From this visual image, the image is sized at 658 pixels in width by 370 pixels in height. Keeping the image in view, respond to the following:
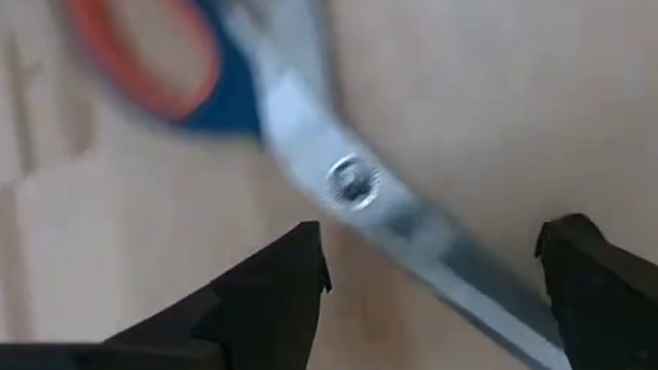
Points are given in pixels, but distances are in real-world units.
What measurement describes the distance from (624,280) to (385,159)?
5.6cm

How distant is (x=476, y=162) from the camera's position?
10.4 centimetres

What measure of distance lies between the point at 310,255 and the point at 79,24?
9.6cm

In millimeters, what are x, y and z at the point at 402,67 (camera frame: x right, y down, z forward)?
(17, -27, 109)

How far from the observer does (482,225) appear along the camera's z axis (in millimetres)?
104

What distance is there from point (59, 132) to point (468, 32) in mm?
113

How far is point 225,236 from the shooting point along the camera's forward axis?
0.413 feet

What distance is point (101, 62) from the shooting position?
0.136 metres

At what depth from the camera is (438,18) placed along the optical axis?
10.6 centimetres

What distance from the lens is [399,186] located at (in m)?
0.108

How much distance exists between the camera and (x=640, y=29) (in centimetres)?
9.2

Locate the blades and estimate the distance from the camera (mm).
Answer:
(397,239), 108 mm

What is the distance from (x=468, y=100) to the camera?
0.342 feet

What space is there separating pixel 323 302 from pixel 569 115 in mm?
69

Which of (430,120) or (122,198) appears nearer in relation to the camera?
(430,120)

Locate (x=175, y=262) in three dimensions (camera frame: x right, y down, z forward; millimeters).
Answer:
(-38, 19, 131)

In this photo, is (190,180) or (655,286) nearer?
(655,286)

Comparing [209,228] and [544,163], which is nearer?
[544,163]
